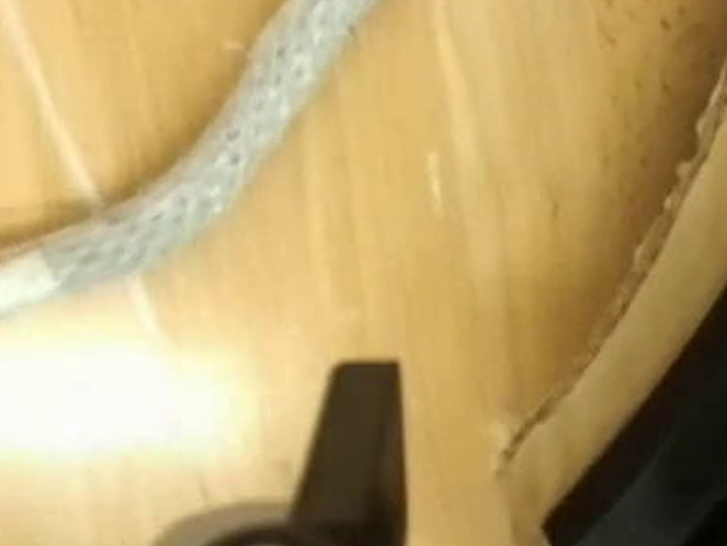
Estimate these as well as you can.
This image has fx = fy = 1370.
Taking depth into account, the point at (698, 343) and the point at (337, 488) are 24.4 cm apart.
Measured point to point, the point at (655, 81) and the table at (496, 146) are 4.8 cm apart.
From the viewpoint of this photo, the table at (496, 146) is 38.1 cm away.
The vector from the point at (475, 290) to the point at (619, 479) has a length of 7.0 cm.
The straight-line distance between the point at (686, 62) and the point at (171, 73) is 13.9 cm.
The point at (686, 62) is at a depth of 37.7 cm.
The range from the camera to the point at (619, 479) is 36.5 cm.
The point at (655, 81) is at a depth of 37.8 cm.
